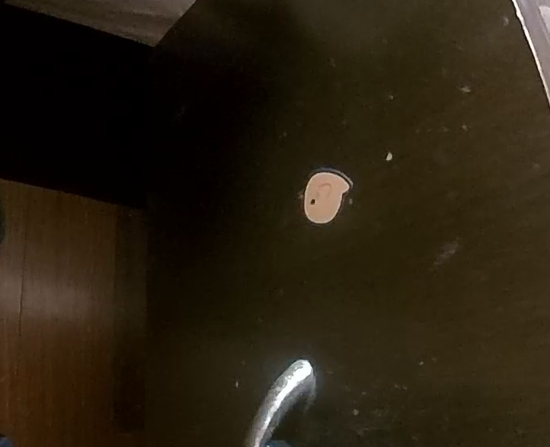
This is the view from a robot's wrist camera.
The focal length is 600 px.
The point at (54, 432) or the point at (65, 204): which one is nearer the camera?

the point at (54, 432)

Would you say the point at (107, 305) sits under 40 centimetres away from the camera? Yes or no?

no

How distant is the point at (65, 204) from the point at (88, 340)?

13.3 centimetres

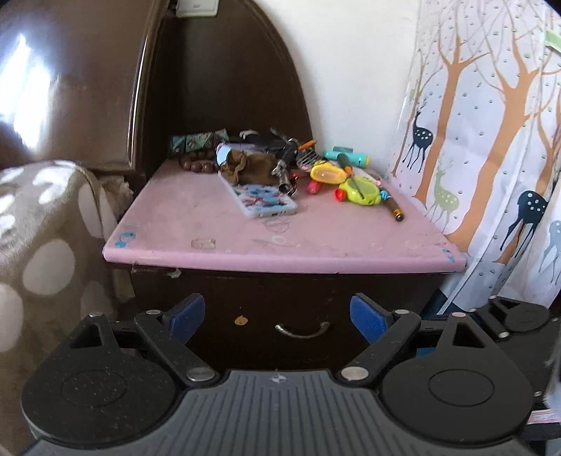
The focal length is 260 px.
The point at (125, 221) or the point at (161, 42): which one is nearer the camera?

the point at (125, 221)

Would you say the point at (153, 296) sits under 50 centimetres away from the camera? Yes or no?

yes

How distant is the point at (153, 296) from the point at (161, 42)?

40.4 centimetres

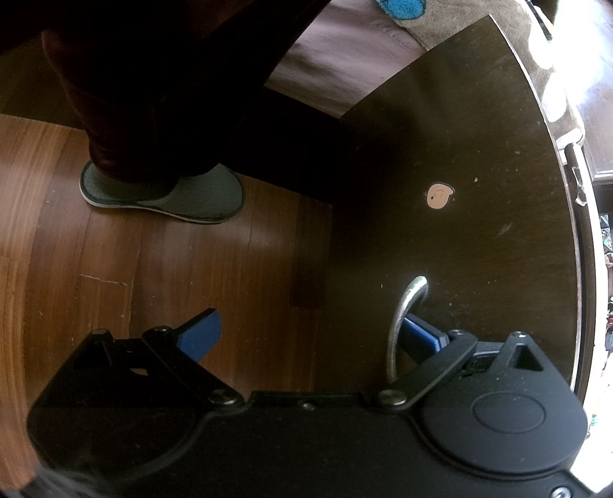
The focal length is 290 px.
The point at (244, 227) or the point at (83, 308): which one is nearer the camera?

the point at (83, 308)

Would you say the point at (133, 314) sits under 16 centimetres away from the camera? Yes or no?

no

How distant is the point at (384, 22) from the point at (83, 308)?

53.2 centimetres

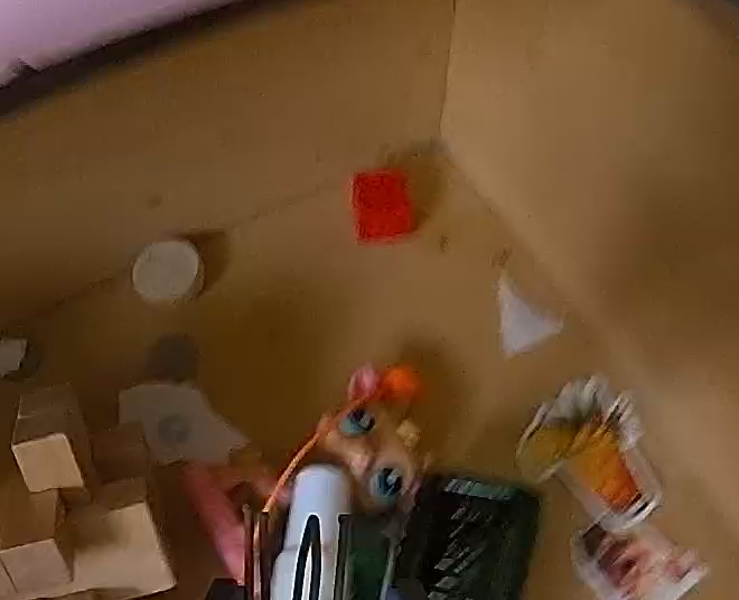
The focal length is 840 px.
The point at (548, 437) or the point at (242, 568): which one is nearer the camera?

the point at (242, 568)

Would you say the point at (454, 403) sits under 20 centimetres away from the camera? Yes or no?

no

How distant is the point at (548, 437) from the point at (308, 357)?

8.6 centimetres

